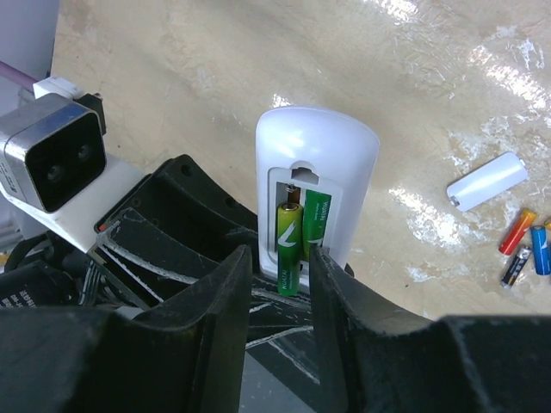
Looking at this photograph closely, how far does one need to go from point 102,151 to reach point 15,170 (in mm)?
41

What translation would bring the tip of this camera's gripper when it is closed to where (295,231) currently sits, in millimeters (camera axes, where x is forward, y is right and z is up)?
(-9, 7, 10)

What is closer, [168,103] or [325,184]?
[325,184]

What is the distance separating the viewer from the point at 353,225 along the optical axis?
0.448ft

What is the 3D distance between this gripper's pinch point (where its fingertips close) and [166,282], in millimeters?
69

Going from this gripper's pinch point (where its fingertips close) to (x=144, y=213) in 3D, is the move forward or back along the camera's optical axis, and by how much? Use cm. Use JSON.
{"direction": "forward", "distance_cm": 3.3}

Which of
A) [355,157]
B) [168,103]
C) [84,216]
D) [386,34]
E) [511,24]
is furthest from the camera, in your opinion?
[168,103]

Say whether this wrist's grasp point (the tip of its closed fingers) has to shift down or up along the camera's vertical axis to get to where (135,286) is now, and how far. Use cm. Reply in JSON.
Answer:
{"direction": "down", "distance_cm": 2.3}

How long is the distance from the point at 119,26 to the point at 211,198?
0.334 m

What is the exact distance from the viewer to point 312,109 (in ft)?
0.384

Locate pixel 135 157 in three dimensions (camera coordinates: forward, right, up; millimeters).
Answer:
(459, -200, 75)

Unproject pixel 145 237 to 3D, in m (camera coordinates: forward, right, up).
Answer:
(0.166, -0.067, -0.012)

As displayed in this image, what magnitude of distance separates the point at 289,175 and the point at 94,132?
106 millimetres

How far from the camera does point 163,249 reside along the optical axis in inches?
6.58

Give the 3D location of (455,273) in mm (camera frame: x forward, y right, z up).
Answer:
(328, 169, -60)

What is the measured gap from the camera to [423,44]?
0.279 metres

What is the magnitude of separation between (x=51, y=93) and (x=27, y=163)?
41 millimetres

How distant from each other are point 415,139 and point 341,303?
26.2 cm

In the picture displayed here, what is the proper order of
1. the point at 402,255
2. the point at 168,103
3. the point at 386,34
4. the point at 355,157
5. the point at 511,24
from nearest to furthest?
the point at 355,157
the point at 511,24
the point at 386,34
the point at 402,255
the point at 168,103

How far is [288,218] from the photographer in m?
0.136

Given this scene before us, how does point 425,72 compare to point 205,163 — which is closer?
point 425,72

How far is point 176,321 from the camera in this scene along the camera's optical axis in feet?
0.225

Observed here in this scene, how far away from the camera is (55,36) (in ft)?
1.484

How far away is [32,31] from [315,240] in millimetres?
540

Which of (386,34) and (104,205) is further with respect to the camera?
(386,34)

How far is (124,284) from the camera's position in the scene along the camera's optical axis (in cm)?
17.7

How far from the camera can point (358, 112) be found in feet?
1.046
